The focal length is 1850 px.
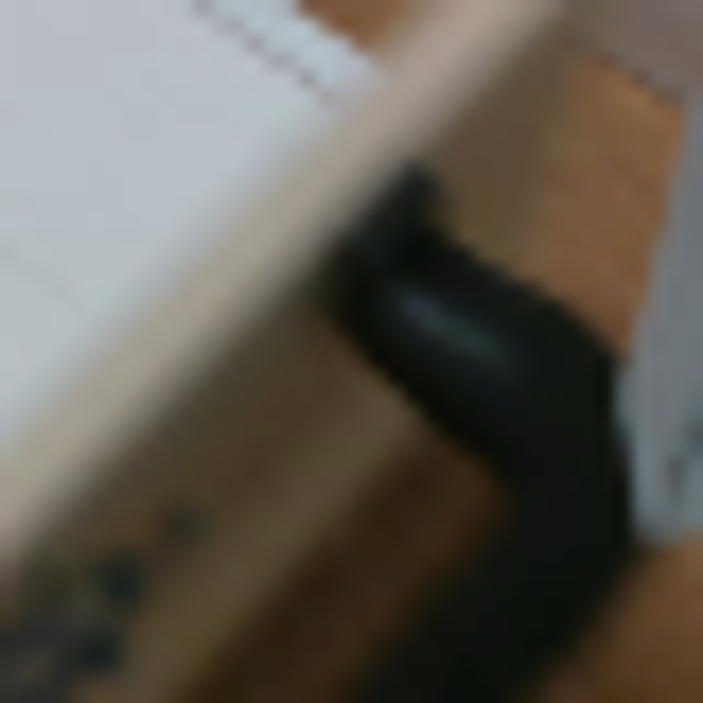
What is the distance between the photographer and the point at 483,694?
12.09 inches

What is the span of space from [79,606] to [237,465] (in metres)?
0.044

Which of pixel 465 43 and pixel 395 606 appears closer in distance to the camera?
pixel 465 43

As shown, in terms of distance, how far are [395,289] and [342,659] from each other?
0.161m

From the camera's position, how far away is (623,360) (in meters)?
0.323

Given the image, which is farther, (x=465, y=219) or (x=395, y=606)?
(x=395, y=606)

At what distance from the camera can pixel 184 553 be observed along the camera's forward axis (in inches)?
14.72

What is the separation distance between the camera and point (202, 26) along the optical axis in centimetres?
40.7

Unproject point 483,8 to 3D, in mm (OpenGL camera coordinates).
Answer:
(23, 61, -336)

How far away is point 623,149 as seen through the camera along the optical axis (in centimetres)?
53.7

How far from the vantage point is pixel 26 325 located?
0.379m

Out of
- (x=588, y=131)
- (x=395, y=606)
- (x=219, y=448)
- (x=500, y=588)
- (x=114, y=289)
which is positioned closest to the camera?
(x=500, y=588)

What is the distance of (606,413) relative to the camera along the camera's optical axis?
31.5 centimetres

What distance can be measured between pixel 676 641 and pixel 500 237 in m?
0.121

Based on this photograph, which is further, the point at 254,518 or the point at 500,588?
the point at 254,518

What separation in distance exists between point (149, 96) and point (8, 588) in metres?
0.135

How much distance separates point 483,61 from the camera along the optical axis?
33.4 centimetres

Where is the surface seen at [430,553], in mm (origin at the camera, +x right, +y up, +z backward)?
(20, -52, -475)

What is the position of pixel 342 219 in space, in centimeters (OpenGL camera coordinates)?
(-0.2, 2.3, -32.2)

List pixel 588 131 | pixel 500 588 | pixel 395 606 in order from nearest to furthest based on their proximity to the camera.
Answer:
pixel 500 588 → pixel 395 606 → pixel 588 131

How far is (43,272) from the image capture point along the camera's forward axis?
383 millimetres

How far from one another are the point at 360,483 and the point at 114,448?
165 millimetres

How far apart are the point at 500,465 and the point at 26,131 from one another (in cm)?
13.7
